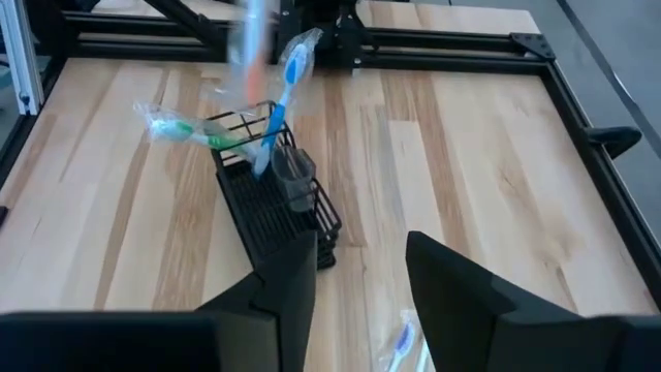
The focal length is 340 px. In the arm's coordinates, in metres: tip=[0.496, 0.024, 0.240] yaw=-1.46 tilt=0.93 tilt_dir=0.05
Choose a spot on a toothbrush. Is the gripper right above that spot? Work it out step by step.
Toothbrush: pixel (407, 337)
Where the gripper would land: (319, 344)
Error right in the picture: about 0.085 m
Error up in the picture: about 0.008 m
Picture right, in the arm's axes = (cos(yaw), sin(yaw)) = (cos(-1.46), sin(-1.46)) = (0.111, -0.994)
Picture up, in the arm's axes = (-sin(yaw), cos(yaw)) = (0.994, 0.111)
Move = error right * picture right + error up * picture up = 0.085 * (0.111, -0.994) + 0.008 * (0.994, 0.111) = (0.017, -0.084) m
New position = tip + move = (0.496, 0.024) + (0.017, -0.084) = (0.513, -0.060) m
Length of the move = sqrt(0.017^2 + (-0.084)^2) = 0.086 m
Lined up (within 0.02 m)? 0.086 >= 0.02, so no
